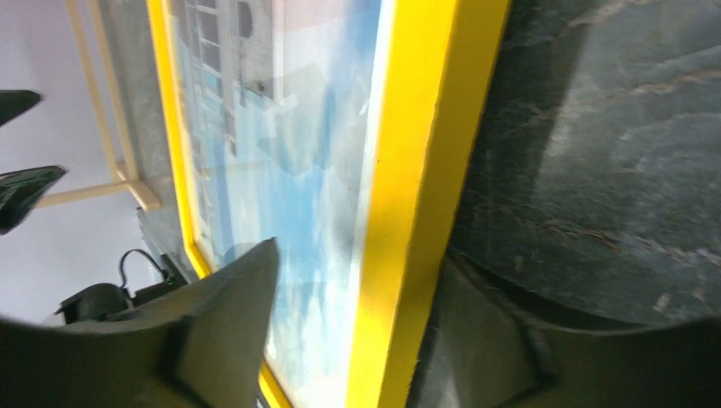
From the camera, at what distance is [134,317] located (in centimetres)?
7.4

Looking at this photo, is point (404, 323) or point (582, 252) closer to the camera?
point (582, 252)

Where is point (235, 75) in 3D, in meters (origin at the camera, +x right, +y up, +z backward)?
(-0.084, 0.088, -0.248)

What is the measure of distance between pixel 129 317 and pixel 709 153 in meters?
0.13

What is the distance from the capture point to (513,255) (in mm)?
126

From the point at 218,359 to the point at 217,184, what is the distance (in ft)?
0.86

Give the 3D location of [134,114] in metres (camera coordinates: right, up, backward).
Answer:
(-0.349, 0.142, -0.569)

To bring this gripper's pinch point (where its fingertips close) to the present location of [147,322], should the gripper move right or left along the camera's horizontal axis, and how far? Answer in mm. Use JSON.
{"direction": "left", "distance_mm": 37}

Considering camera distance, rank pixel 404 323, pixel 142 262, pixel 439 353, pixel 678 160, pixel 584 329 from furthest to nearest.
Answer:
pixel 142 262 → pixel 439 353 → pixel 404 323 → pixel 678 160 → pixel 584 329

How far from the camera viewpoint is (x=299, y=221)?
0.22 m

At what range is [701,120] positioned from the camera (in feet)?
0.27

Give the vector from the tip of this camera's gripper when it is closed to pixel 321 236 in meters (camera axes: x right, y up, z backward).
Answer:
(-0.019, -0.001, -0.056)

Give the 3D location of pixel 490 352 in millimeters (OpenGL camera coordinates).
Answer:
(31, -34, -85)

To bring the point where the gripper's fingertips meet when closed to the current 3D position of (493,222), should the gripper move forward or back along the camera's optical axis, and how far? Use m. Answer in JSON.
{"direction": "back", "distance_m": 0.020}

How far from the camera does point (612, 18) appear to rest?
89 millimetres

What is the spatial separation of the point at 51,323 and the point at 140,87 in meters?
0.34

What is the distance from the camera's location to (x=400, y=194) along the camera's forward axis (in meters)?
0.12

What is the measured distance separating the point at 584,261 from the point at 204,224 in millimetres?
357

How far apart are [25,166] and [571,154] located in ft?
2.79

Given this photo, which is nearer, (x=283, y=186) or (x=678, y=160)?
(x=678, y=160)

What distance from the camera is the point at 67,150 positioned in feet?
2.23

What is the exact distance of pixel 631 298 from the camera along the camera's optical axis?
10.1 cm

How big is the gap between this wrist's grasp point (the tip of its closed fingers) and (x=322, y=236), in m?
0.06

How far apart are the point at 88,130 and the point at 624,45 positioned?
0.84 meters

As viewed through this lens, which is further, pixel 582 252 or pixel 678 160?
pixel 582 252

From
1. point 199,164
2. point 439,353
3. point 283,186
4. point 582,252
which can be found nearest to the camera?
point 582,252

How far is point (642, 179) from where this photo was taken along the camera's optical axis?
0.09 meters
